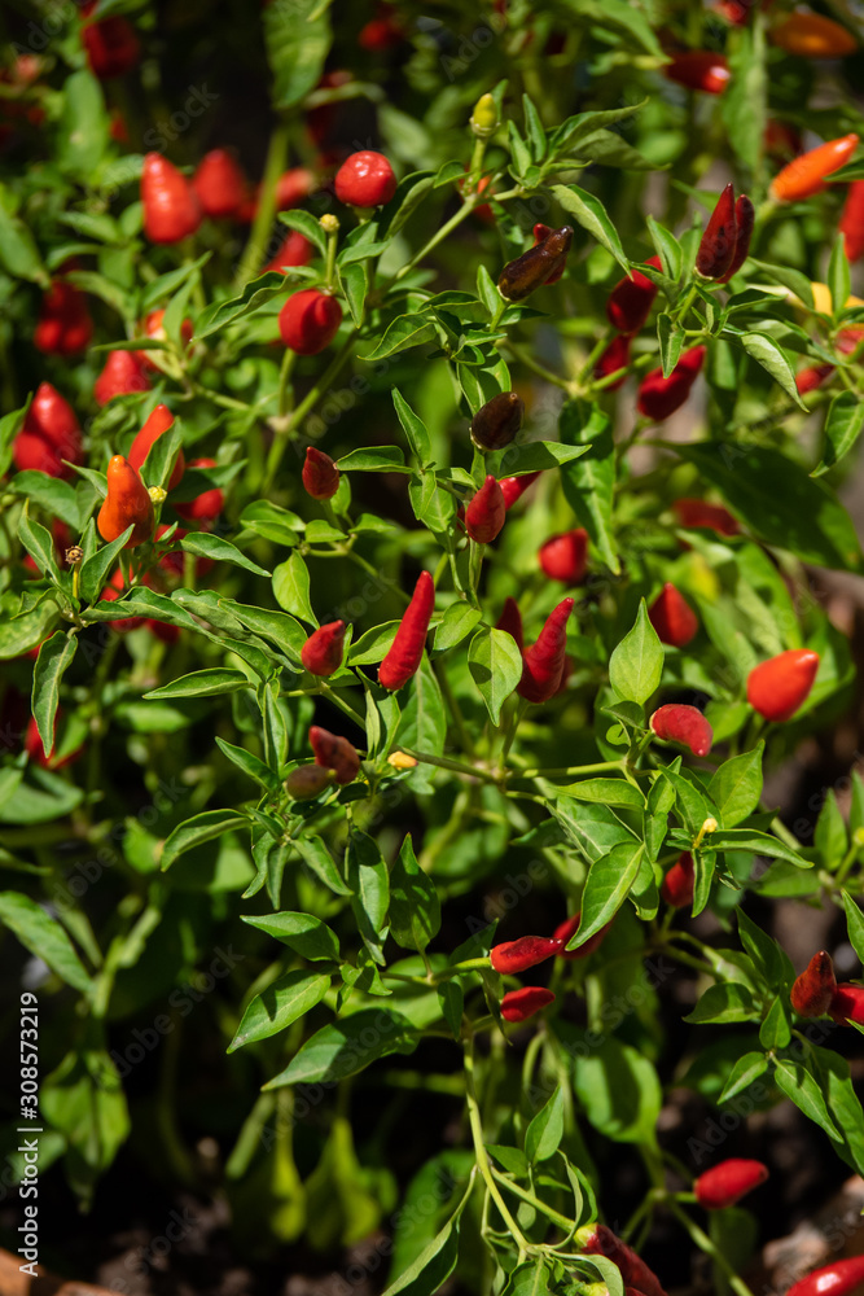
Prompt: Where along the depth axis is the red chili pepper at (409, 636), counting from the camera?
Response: 402 mm

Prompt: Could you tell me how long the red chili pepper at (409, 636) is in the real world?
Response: 30 mm

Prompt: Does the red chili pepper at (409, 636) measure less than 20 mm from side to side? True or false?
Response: true

